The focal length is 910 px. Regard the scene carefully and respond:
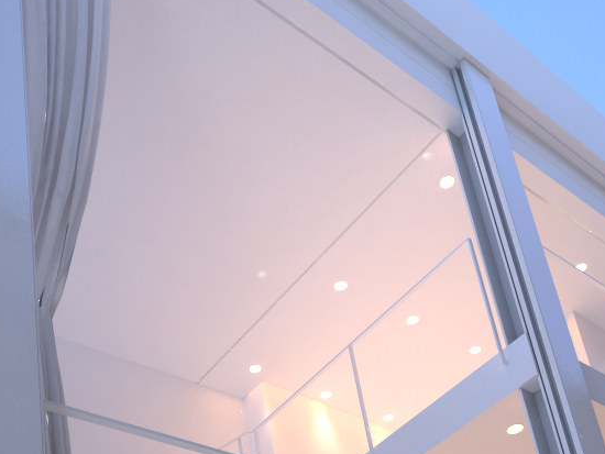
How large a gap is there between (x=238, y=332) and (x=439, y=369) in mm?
1132

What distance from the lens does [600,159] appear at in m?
4.33

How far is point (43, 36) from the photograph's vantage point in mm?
2429

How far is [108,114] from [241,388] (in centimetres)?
166

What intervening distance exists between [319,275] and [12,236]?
102 inches

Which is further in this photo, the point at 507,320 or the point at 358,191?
the point at 358,191

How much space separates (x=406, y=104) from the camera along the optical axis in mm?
3720

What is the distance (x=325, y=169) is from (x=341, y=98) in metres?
0.30

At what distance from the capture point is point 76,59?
245cm

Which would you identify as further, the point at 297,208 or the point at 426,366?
the point at 426,366

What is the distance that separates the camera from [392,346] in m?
4.68

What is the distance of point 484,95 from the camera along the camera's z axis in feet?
12.5

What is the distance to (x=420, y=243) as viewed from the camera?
13.8ft

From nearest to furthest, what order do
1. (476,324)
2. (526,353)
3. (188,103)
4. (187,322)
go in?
(526,353) < (188,103) < (187,322) < (476,324)

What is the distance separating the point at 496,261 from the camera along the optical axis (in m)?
3.41

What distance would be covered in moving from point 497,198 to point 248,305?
1.34 metres

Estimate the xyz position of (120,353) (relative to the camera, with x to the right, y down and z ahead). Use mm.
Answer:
(-859, 559, 4430)

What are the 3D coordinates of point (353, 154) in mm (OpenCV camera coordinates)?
(196, -252, 3831)

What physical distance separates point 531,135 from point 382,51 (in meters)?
0.92

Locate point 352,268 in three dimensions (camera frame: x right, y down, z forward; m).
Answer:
(0.22, 0.17, 4.26)

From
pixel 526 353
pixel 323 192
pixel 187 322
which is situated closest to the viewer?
pixel 526 353

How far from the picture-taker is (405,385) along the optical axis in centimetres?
493

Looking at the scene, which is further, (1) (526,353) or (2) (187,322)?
(2) (187,322)
